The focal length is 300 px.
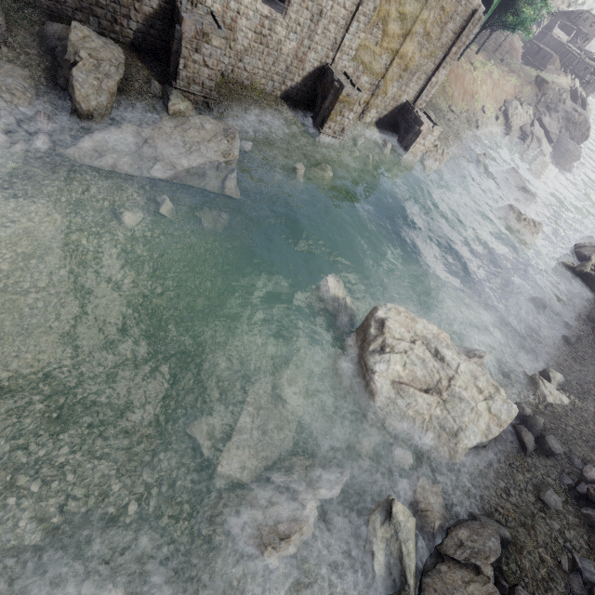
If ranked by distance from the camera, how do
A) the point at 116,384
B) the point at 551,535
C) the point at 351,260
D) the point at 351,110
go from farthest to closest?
the point at 351,110 > the point at 351,260 > the point at 551,535 > the point at 116,384

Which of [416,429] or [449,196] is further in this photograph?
[449,196]

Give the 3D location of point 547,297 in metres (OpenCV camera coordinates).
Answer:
(19.17, 0.04, 22.84)

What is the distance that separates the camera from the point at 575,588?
910cm

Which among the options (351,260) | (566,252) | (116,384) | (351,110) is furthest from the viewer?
(566,252)

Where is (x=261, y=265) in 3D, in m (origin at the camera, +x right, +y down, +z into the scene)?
(-1.76, -1.58, 14.62)

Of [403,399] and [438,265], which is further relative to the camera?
[438,265]

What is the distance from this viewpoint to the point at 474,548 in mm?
8805

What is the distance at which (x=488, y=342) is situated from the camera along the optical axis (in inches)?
684

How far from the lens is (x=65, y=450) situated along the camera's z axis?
7988mm

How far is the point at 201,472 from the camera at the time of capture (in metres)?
8.95

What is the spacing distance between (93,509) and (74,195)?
11.0m

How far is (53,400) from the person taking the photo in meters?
8.51

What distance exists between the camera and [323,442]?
35.7 feet

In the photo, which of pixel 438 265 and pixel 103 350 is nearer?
pixel 103 350

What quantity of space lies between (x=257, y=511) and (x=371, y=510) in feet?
11.6

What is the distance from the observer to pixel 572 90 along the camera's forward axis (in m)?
64.2

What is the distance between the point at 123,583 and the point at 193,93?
796 inches

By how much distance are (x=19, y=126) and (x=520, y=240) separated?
117 feet

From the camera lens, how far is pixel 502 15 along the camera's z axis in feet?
117

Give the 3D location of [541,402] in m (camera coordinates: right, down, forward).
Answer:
(11.93, 5.11, 14.54)

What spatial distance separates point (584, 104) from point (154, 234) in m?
90.9

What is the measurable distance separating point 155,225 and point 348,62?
18.5 meters
